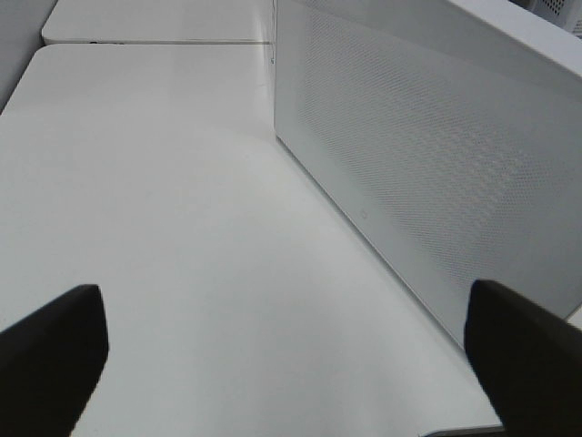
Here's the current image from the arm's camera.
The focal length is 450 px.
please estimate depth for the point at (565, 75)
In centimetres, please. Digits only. 21.7
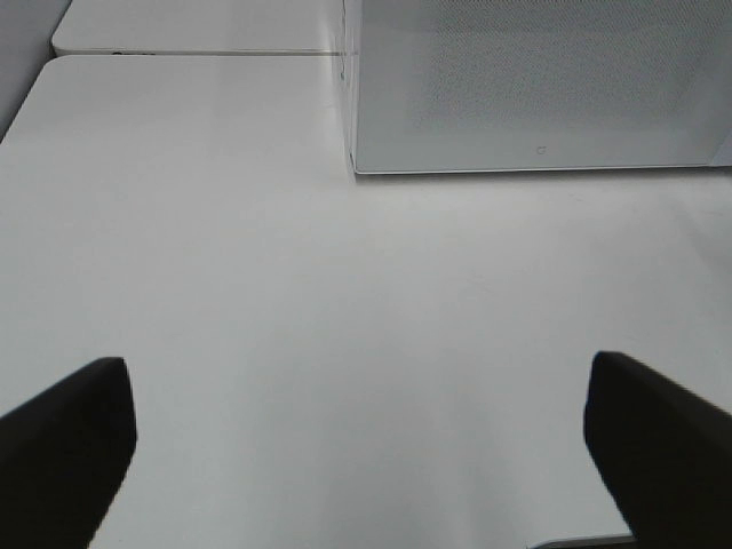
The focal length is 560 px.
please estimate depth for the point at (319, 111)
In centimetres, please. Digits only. 60.7
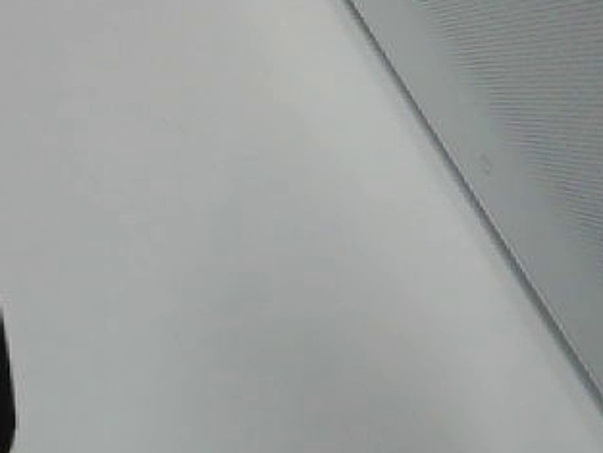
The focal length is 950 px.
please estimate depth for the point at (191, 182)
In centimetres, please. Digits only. 45.3
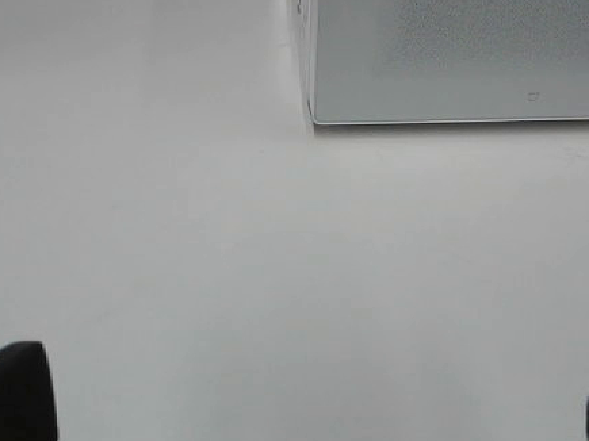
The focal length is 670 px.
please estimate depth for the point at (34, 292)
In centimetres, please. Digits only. 43.7
